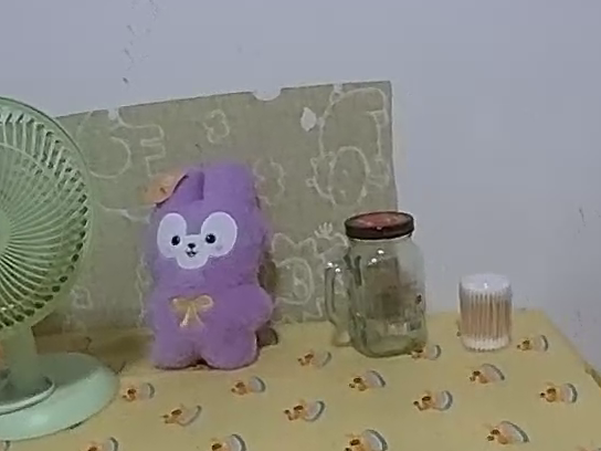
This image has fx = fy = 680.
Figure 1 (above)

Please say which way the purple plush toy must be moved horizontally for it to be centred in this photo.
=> right
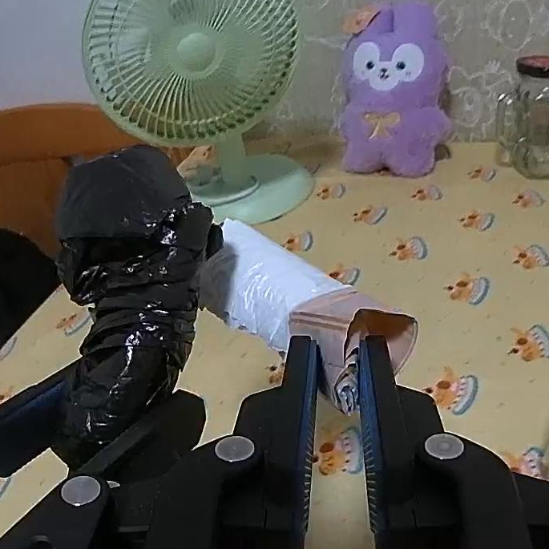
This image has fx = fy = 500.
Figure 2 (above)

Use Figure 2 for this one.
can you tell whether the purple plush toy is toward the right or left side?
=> right
